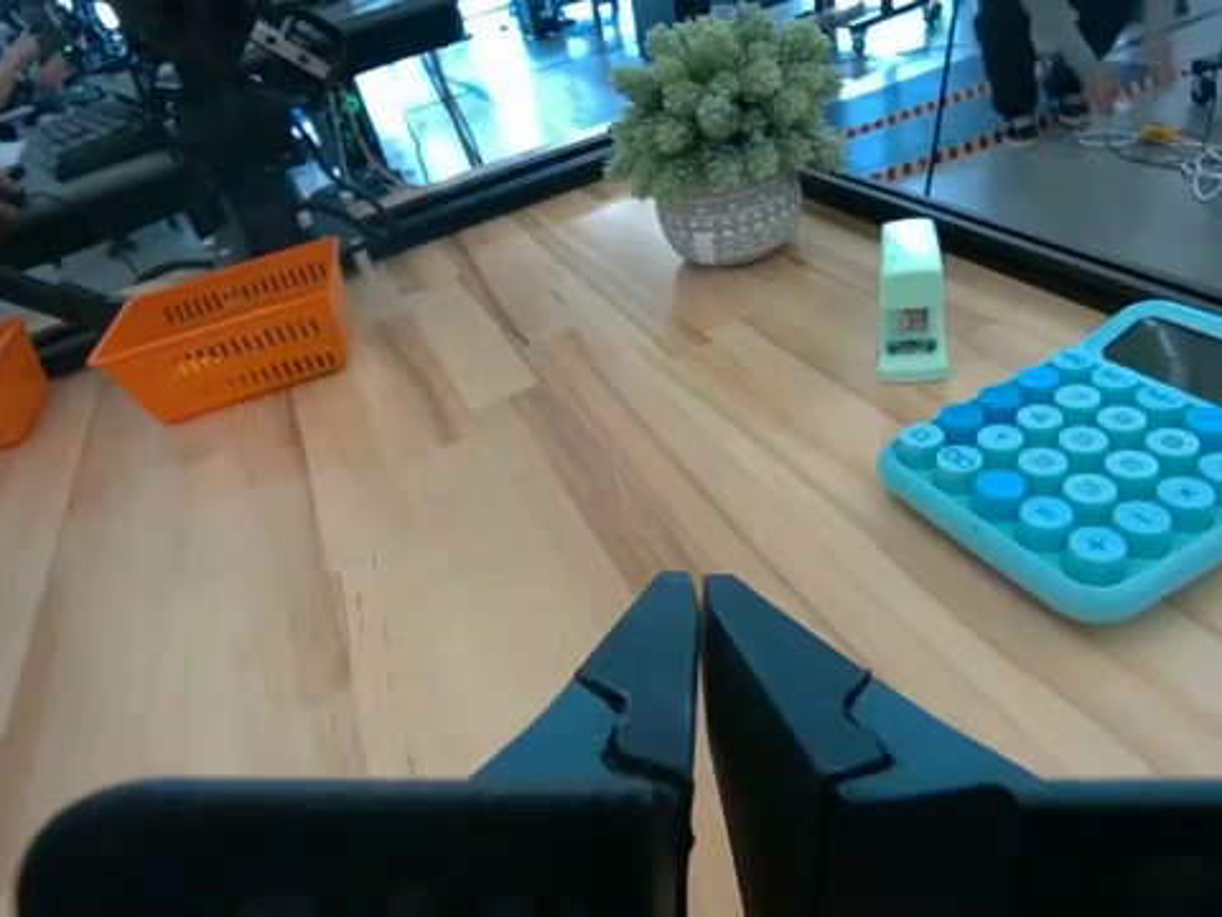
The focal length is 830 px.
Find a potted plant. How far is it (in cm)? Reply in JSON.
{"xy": [724, 131], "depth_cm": 46.2}
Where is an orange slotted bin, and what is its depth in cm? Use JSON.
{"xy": [220, 340], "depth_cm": 50.4}
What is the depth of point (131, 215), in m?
0.955
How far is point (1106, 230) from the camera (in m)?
2.317
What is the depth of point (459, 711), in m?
0.291
